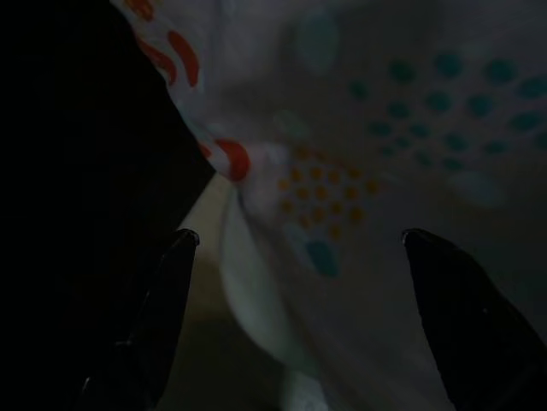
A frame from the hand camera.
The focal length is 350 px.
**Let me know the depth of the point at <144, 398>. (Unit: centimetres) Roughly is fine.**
Its depth is about 7 cm.

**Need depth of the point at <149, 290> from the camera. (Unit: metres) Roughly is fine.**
Somewhere near 0.08 m.

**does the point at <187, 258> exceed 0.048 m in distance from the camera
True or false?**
true

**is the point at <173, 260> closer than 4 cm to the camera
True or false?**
false

